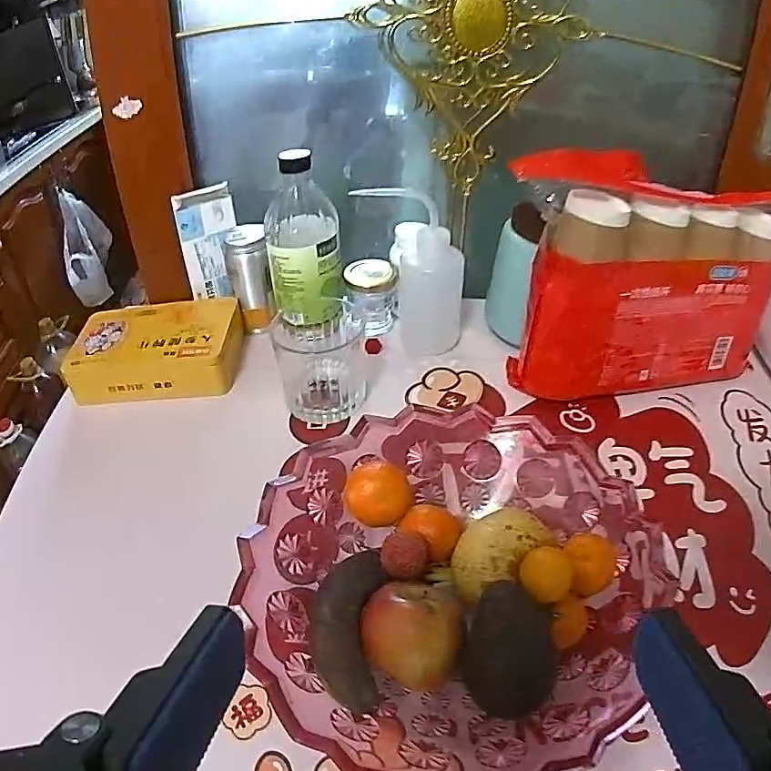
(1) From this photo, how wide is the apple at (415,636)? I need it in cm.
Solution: About 6 centimeters, judging by the image.
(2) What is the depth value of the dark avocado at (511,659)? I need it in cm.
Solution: 30 centimeters.
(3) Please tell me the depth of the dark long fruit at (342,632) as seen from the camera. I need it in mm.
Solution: About 317 millimeters from the camera.
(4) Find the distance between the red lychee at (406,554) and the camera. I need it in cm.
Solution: Depth: 35 centimeters.
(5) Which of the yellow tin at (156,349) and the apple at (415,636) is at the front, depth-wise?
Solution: That would be the apple.
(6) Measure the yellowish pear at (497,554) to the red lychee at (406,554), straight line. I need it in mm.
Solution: About 57 millimeters, straight-line.
